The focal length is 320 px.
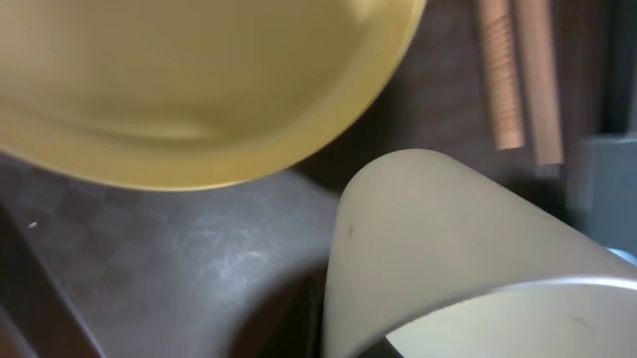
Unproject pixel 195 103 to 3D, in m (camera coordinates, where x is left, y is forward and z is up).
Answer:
(0.049, 0.126, 0.030)

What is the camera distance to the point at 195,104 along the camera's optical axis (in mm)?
126

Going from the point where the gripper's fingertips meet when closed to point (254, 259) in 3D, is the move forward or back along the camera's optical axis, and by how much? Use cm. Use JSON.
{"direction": "forward", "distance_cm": 5.9}

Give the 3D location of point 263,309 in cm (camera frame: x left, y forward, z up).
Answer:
(2.9, 16.4, -6.6)

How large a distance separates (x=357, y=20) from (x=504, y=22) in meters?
0.081

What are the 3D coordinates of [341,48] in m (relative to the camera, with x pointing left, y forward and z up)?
(-0.009, 0.136, 0.055)

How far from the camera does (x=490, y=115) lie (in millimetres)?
177

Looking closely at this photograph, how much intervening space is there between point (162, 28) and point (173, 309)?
0.393 ft

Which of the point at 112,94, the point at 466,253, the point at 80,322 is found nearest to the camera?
the point at 466,253

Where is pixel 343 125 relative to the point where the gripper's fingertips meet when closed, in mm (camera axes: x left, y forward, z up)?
(-10, 35, 55)

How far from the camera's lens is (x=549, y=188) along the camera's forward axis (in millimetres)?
209

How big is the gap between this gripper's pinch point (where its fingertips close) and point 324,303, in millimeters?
18

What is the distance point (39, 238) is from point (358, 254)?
4.89 inches

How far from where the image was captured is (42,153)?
0.101 metres

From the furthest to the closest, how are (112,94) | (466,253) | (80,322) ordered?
(80,322)
(112,94)
(466,253)

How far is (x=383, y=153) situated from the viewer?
0.531 feet

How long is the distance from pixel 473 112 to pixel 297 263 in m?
0.122

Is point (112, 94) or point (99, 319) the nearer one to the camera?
point (112, 94)

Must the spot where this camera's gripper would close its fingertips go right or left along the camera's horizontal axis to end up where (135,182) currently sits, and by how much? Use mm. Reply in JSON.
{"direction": "left", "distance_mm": 62}

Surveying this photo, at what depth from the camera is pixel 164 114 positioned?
0.123 meters

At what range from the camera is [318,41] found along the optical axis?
13.4 cm

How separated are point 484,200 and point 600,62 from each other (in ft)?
0.599

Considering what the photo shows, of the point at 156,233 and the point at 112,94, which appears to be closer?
the point at 112,94

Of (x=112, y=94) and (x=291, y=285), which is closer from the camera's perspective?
(x=112, y=94)

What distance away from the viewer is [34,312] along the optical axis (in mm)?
129

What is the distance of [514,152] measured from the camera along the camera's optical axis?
19.0 centimetres

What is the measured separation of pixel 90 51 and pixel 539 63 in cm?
21.2
